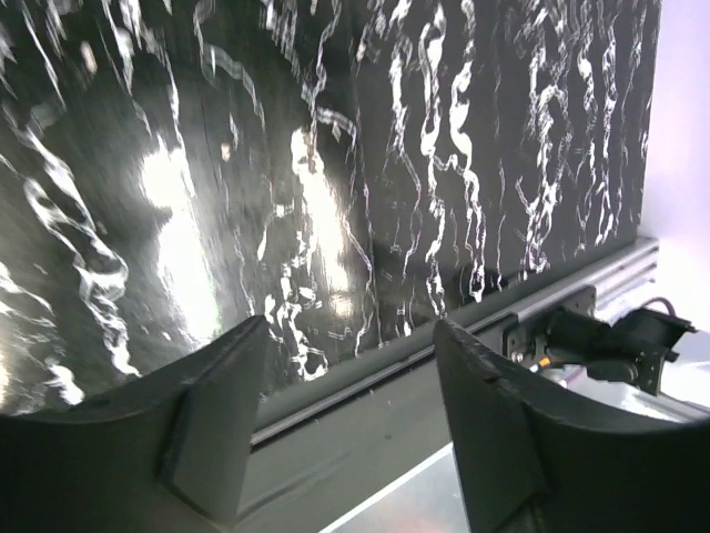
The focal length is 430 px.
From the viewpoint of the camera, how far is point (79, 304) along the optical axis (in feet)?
0.867

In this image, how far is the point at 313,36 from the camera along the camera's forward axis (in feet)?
1.024

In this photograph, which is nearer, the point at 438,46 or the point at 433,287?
the point at 438,46

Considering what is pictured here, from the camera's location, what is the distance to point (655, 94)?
61.6cm

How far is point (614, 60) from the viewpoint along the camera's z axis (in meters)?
0.539

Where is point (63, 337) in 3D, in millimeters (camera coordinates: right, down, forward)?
(-180, 41, 263)

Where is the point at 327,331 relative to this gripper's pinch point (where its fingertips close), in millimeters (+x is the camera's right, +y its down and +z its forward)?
(-23, 33, 227)

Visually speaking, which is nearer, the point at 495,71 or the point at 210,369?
the point at 210,369

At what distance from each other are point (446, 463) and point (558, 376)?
0.726 feet

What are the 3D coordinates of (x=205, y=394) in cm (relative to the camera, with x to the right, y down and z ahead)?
(-3.1, 2.6, 8.9)

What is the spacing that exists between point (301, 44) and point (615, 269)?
580mm

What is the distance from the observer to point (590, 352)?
50.9 centimetres

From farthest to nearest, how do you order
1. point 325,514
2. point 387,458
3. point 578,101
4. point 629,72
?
point 629,72
point 578,101
point 387,458
point 325,514

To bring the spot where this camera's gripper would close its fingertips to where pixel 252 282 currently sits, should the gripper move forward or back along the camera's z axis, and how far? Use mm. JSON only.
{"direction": "forward", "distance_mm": 177}

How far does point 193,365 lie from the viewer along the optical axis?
0.096 meters

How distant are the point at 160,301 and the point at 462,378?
0.781ft

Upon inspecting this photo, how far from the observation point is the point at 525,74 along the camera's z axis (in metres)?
0.451

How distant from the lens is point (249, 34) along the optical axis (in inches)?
11.29

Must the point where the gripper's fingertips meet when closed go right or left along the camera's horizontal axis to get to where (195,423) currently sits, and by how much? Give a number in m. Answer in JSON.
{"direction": "left", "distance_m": 0.029}

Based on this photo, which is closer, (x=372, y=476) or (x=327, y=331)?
(x=327, y=331)

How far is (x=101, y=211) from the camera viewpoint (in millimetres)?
260

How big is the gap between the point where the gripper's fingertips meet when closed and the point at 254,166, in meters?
0.198

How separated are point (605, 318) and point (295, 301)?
1.800ft

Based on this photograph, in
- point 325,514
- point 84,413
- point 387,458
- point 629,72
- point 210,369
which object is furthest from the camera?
point 629,72

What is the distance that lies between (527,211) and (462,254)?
114 millimetres

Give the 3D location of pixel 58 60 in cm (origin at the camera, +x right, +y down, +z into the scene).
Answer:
(-16.3, -11.5, 23.4)

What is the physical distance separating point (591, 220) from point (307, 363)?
1.476 ft
